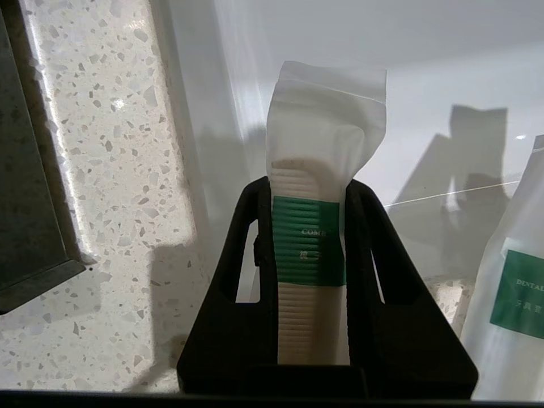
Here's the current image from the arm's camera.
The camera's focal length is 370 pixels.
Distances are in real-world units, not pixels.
**Question:** I want to know how far pixel (297, 17) is from pixel (5, 40). Reply in plain English.
**Answer:** Roughly 195 mm.

**Question:** From the camera, how far is pixel (523, 357)? Reply in plain English.
**Answer:** The camera is 138 mm from pixel (523, 357).

**Question:** Tell me the distance between pixel (102, 205) and pixel (170, 275). Reply in plain English.
**Answer:** About 39 mm.

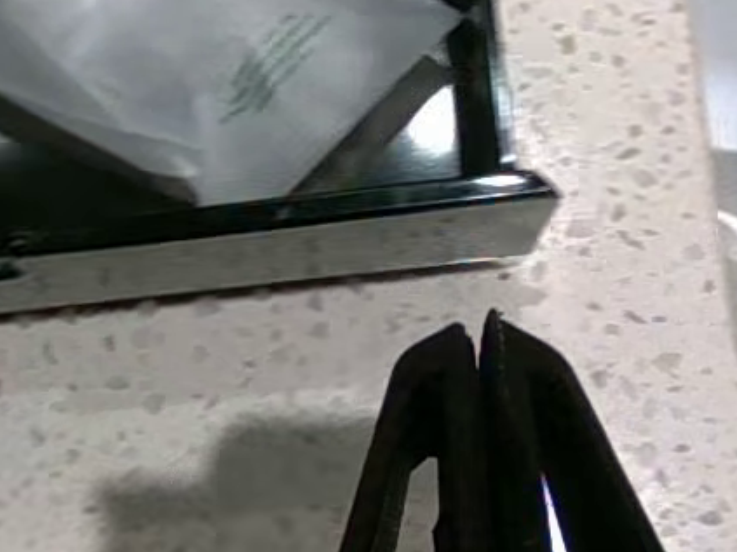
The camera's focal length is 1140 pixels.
**Question:** I want to know how far pixel (601, 40) is from pixel (129, 74). Reply in plain English.
**Answer:** Roughly 96 mm.

**Question:** From the camera, how far is pixel (117, 462)? Reply in plain English.
**Answer:** The camera is 217 mm from pixel (117, 462).

**Question:** Tell me the distance between pixel (493, 281) and pixel (4, 281). Reply in plain English.
**Answer:** About 92 mm.

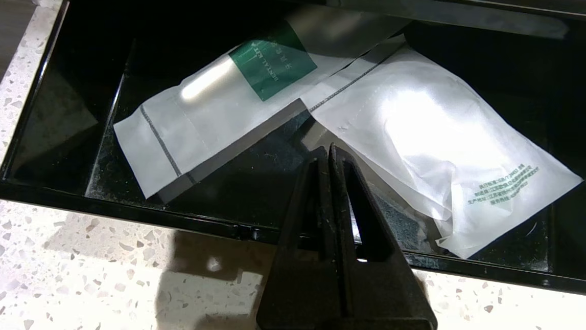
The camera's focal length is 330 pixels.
**Question:** I want to know how far the white pouch at (432, 135) is from the green-banded sachet at (273, 64). Reply in plain English.
**Answer:** Roughly 70 mm.

**Question:** From the camera, how far is the green-banded sachet at (273, 64)? Reply in plain English.
**Answer:** The camera is 140 mm from the green-banded sachet at (273, 64).

**Question:** Tell me the distance between pixel (387, 204) and pixel (533, 79). Reply in plain English.
**Answer:** About 90 mm.

